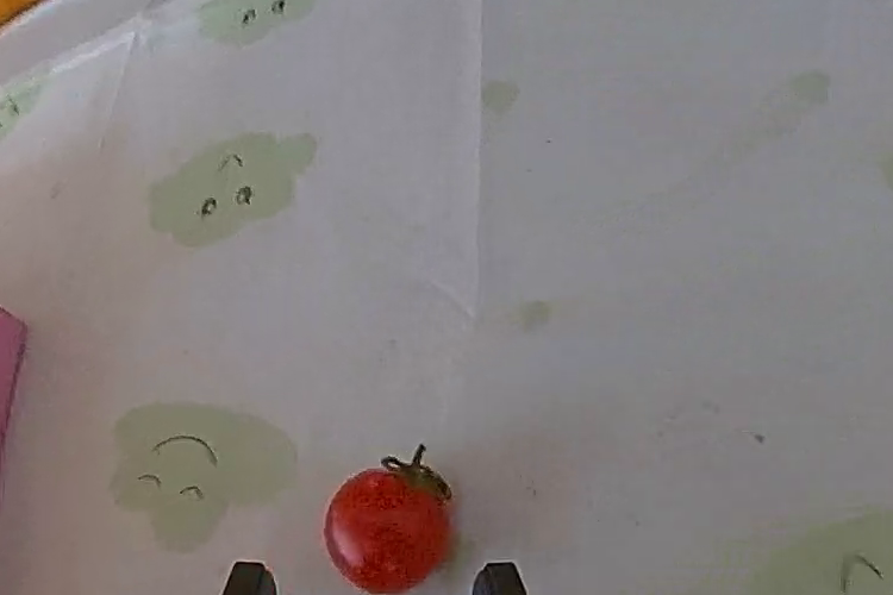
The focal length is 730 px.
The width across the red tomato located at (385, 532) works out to 0.03 m.
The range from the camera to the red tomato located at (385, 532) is 0.16 m.
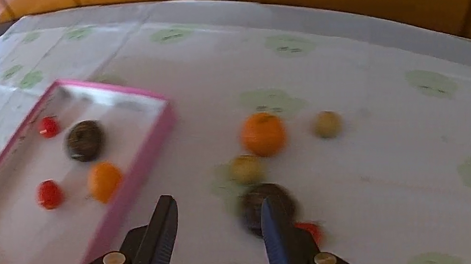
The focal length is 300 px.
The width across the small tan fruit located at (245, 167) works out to 0.03 m.
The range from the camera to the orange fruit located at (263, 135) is 0.24 m.
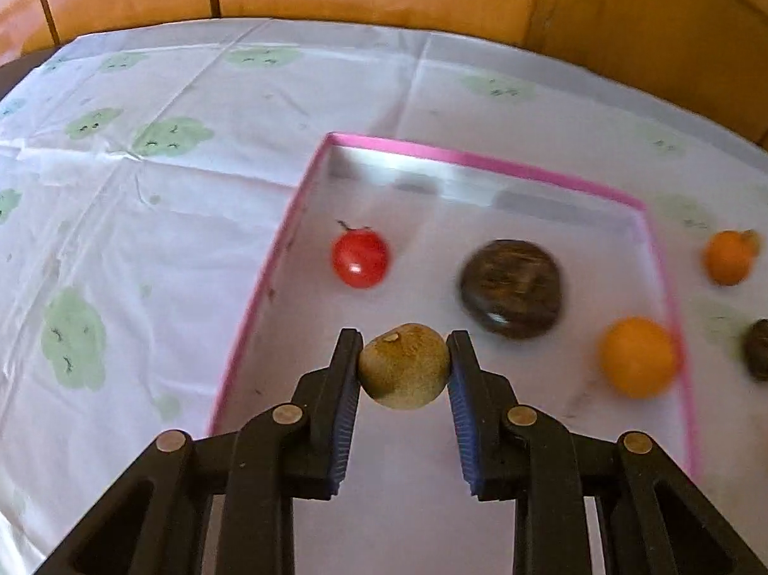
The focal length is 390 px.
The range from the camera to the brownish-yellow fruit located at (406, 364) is 0.10 m.
